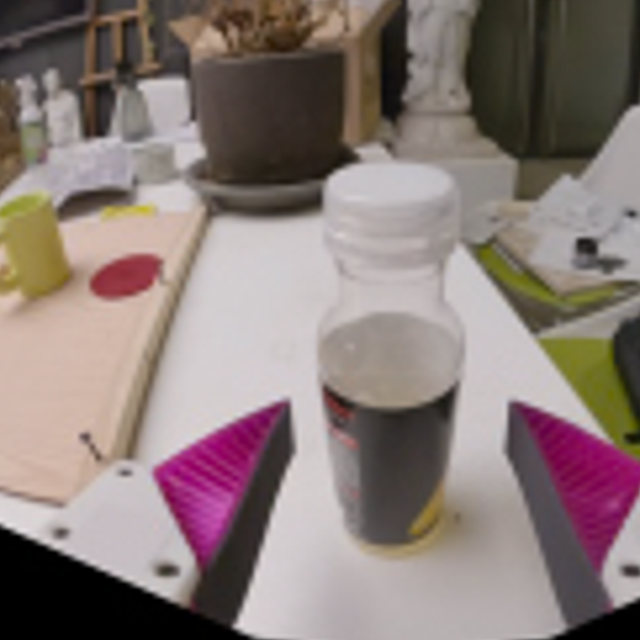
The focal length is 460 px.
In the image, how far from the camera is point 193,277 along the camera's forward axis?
0.472 metres

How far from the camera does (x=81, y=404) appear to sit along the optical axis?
0.318 m

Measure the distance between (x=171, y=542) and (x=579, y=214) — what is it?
51.70 inches

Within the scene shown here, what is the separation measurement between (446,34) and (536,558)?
93.48 inches

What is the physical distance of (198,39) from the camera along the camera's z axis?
2.777 feet

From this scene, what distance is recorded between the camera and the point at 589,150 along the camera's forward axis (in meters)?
3.164

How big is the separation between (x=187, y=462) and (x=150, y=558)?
46mm

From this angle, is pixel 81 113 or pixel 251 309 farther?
pixel 81 113

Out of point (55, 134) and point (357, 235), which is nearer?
point (357, 235)

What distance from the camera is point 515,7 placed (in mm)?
2451

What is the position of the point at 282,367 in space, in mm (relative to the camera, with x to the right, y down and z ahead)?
(-29, 37, 352)

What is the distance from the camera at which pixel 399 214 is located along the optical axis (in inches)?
4.64

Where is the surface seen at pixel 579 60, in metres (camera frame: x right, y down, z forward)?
(1.940, -1.941, 2.706)

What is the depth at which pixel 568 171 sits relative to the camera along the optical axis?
2931mm

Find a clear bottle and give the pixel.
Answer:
(388, 362)

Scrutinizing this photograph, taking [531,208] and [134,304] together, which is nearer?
[134,304]

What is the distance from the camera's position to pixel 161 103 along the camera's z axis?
1.796 m

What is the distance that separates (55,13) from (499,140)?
3.197 m
